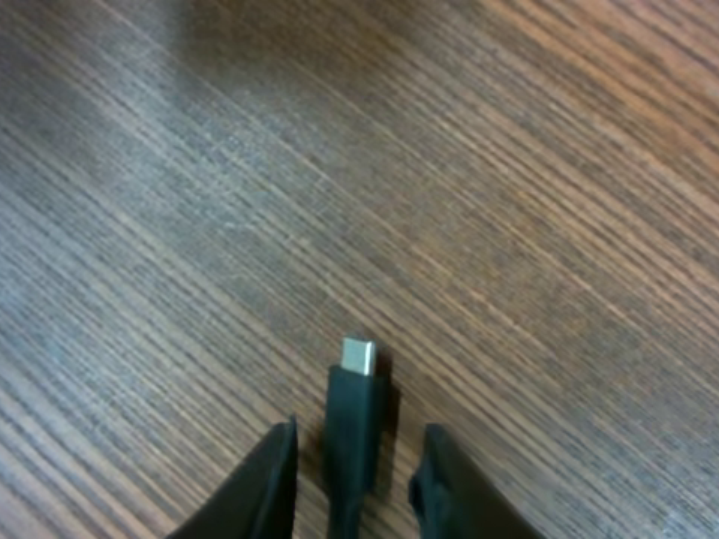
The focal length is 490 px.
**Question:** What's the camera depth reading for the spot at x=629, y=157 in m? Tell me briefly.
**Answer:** Somewhere near 0.096 m.

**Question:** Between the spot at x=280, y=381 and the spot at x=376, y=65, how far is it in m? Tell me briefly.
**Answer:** Around 0.069 m.

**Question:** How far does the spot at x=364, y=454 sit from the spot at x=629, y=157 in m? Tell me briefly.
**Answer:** Straight line: 0.078 m.

